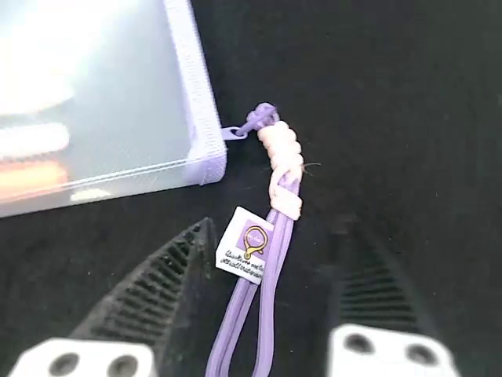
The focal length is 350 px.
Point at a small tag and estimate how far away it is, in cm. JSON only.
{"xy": [245, 243], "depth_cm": 16.7}
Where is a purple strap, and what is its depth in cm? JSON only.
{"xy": [265, 115], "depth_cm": 17.9}
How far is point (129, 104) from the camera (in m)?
0.17
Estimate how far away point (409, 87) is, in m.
0.22
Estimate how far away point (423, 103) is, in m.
0.22
